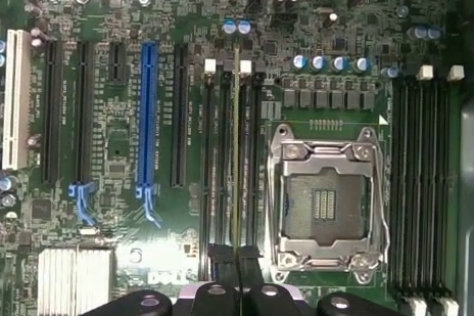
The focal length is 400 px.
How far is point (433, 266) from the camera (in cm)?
26.4
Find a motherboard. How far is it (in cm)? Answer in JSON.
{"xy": [157, 123], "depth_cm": 26.3}
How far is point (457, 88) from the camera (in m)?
0.267
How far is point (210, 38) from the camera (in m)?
0.265
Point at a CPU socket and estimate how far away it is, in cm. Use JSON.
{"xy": [325, 221], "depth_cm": 26.2}
